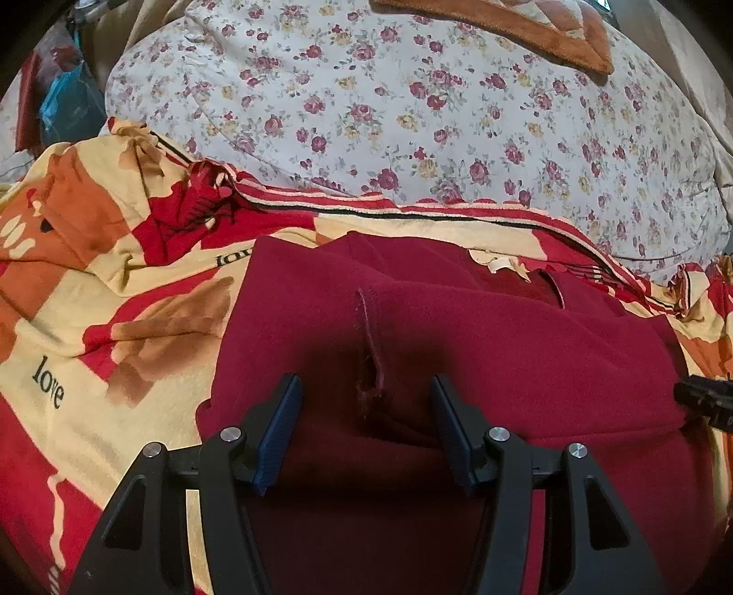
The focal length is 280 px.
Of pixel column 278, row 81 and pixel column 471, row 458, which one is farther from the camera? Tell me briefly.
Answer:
I'd go with pixel column 278, row 81.
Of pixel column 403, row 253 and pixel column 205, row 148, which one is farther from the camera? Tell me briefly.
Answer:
I'd go with pixel column 205, row 148.
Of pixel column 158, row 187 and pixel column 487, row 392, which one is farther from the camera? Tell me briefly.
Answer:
I'd go with pixel column 158, row 187.
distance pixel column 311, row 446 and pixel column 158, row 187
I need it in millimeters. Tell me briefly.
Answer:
The distance is about 334 mm.
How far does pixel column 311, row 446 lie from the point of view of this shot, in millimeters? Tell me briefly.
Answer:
Looks like 100 mm.
